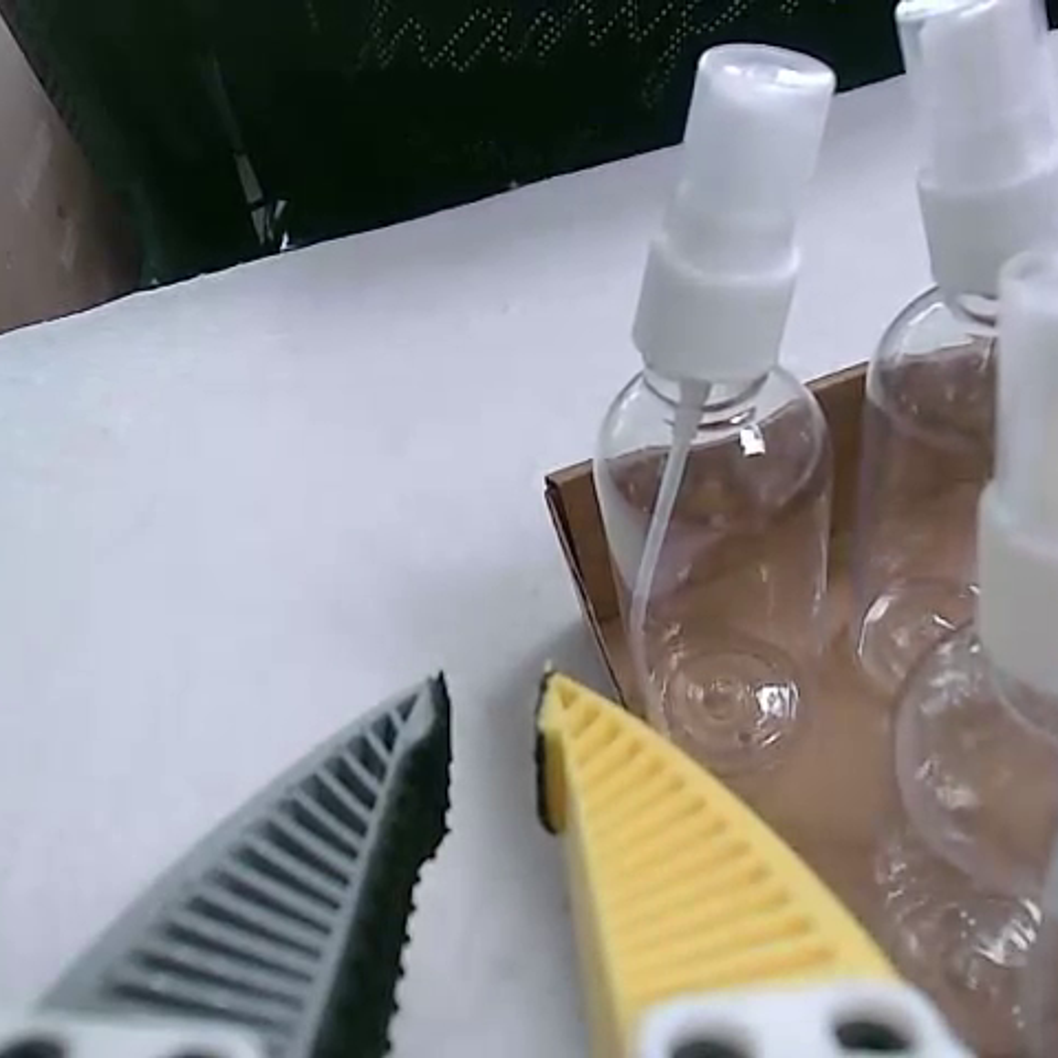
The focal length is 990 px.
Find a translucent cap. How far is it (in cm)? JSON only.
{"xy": [721, 270], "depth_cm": 13.8}
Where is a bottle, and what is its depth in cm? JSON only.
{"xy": [710, 446], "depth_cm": 15.9}
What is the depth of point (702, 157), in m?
0.13
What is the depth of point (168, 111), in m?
1.46
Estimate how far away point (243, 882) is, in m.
0.09
